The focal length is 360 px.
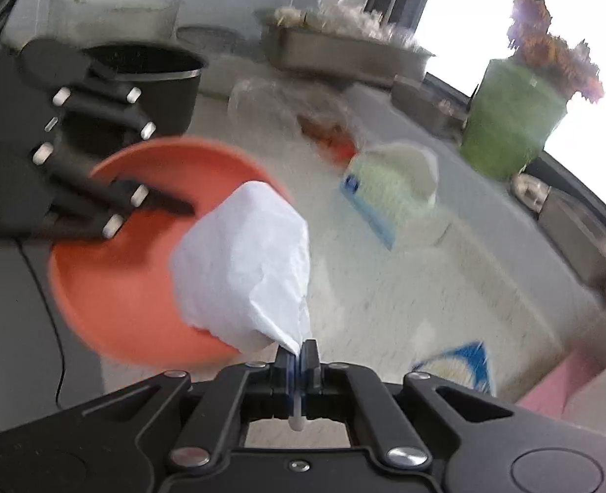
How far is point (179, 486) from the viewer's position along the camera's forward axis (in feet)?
0.150

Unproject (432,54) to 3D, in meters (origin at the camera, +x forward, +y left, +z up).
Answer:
(0.581, -0.238, 0.353)

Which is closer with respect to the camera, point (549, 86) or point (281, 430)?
point (281, 430)

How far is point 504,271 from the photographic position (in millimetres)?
395

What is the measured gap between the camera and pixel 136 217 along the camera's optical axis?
21.5 cm

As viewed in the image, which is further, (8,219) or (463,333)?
(463,333)

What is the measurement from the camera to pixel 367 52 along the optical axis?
56.5cm

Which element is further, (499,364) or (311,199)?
(311,199)

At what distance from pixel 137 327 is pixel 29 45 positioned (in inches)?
7.03

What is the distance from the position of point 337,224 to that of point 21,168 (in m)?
0.346

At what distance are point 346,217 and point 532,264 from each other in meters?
0.234

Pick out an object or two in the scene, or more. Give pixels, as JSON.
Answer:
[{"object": "white paper towel", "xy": [248, 268]}]

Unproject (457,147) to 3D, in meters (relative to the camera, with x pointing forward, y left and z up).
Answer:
(0.499, -0.229, 0.148)

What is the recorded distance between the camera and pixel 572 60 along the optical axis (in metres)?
0.292

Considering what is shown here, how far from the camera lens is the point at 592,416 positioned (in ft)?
0.586

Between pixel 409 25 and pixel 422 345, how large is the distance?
74.3 cm

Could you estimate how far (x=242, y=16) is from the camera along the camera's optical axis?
2.476ft

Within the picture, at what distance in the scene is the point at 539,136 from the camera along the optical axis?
38.3 cm
